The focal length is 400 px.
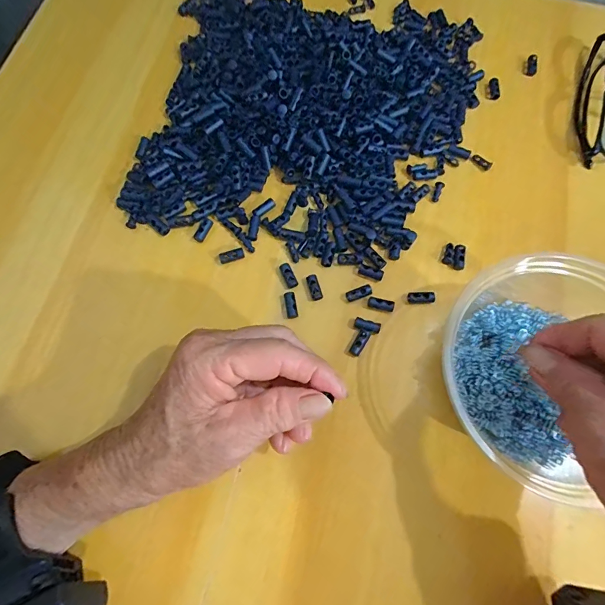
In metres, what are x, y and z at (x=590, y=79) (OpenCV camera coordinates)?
(0.256, -0.198, 0.356)

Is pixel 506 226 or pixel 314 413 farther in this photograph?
pixel 506 226

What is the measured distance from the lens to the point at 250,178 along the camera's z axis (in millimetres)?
312

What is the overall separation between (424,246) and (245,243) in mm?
136

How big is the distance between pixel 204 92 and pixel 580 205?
318 millimetres

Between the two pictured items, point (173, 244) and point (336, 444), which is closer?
point (336, 444)

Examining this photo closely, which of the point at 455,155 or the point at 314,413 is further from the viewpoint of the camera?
the point at 455,155

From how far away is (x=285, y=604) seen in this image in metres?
0.23

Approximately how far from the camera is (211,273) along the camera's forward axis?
0.30 m

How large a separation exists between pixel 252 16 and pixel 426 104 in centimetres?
17.8

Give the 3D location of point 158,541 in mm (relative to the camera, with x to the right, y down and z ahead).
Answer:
(-88, 146, 245)

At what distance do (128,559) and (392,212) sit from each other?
0.29m

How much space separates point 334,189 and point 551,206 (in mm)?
175

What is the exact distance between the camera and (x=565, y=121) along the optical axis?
0.35 meters

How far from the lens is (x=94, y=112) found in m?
0.34

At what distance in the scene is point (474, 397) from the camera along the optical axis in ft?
0.82

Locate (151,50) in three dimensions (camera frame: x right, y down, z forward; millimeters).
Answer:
(-135, -226, 360)

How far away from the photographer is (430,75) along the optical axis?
1.144ft

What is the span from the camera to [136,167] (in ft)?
1.04

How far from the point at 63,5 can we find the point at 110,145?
0.17 meters

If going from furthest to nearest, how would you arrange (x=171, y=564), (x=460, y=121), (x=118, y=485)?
(x=460, y=121), (x=171, y=564), (x=118, y=485)

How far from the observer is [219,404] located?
0.665 feet

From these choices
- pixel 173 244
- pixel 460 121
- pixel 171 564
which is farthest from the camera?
pixel 460 121
